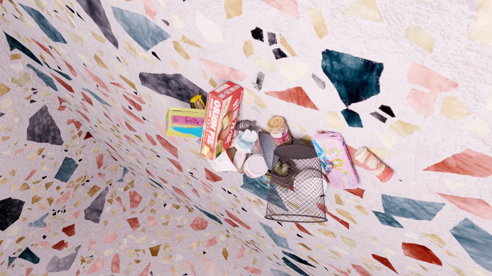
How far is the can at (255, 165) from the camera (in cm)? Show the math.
Edges: (243, 168), (268, 168)
Physical size: about 8.9 cm
Apparent size = 268 - 243 = 25 px
Focal length: about 350 px
Depth = focal length * physical size / apparent size = 350 * 8.9 / 25 = 124.6 cm
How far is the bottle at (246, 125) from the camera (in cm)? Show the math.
Edges: (235, 126), (256, 122)
Physical size: about 7.4 cm
Apparent size = sqrt((256 - 235)^2 + (126 - 122)^2) = 21 px
Depth = focal length * physical size / apparent size = 350 * 7.4 / 21 = 123.3 cm
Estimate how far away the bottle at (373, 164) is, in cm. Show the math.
Edges: (357, 150), (390, 178)
Physical size: about 11.7 cm
Apparent size = sqrt((390 - 357)^2 + (178 - 150)^2) = 43 px
Depth = focal length * physical size / apparent size = 350 * 11.7 / 43 = 95.2 cm
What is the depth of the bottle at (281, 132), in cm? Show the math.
Edges: (273, 115), (284, 145)
Physical size: about 9.7 cm
Apparent size = sqrt((284 - 273)^2 + (145 - 115)^2) = 32 px
Depth = focal length * physical size / apparent size = 350 * 9.7 / 32 = 106.1 cm
